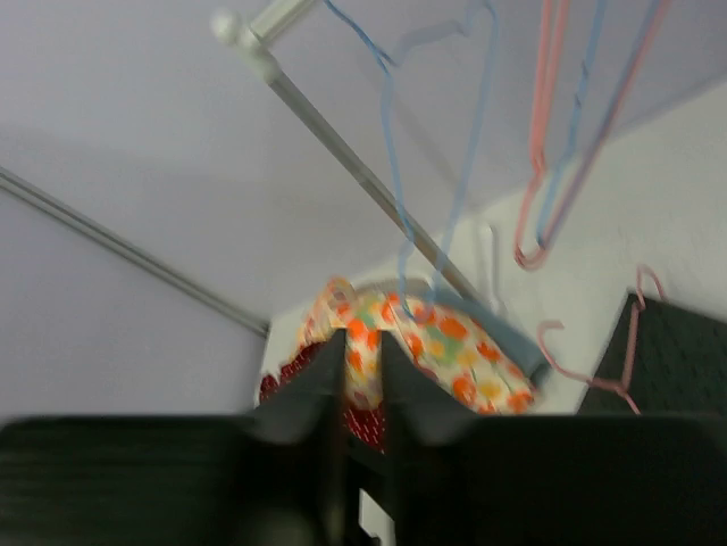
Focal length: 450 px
What depth would a depth sensor at the camera report for the surface at (293, 328) in cm? Roughly is fine. Return JSON.
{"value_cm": 115}
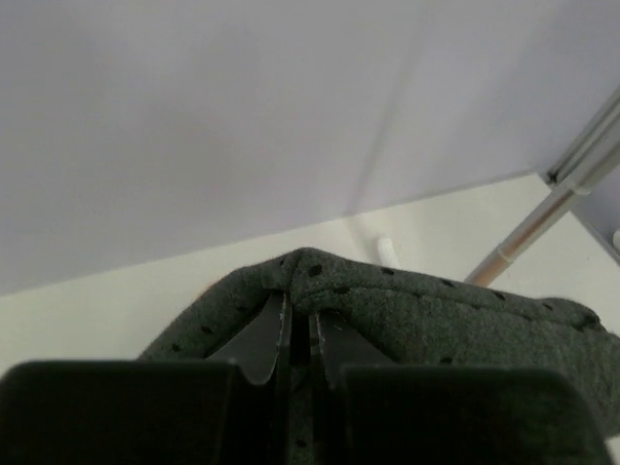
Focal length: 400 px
What depth would a depth sensor at the camera report for the surface at (138, 68) in cm? Roughly is fine. Return JSON.
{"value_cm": 40}
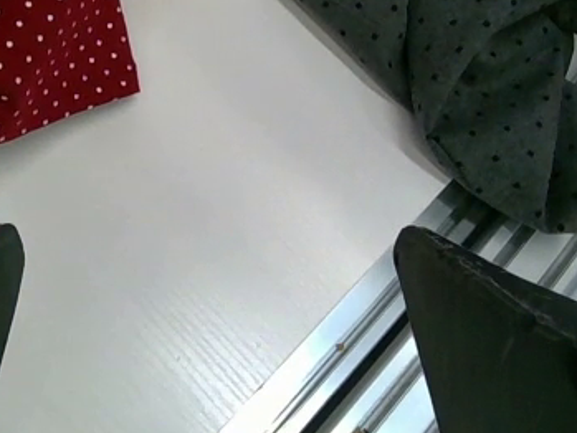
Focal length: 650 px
What depth would a depth sensor at the camera report for the surface at (222, 83) in cm? Roughly is fine. Return JSON.
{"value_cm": 42}
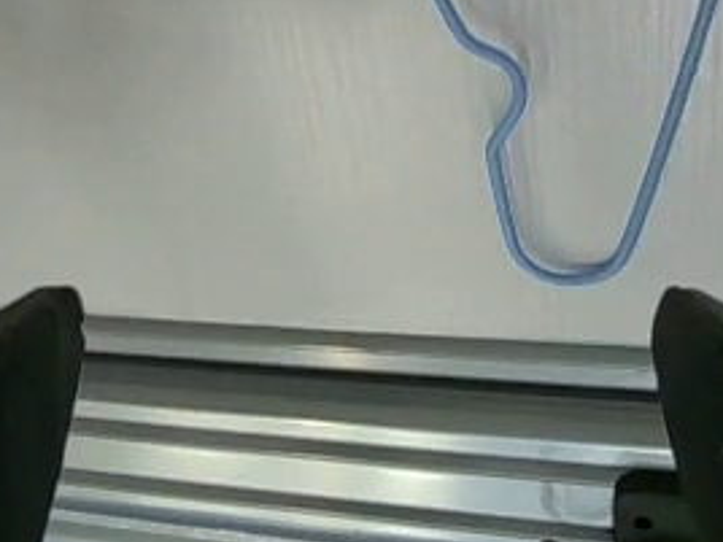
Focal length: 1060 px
What depth would a depth sensor at the camera report for the surface at (322, 424) in cm? Roughly is fine. Return JSON.
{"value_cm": 39}
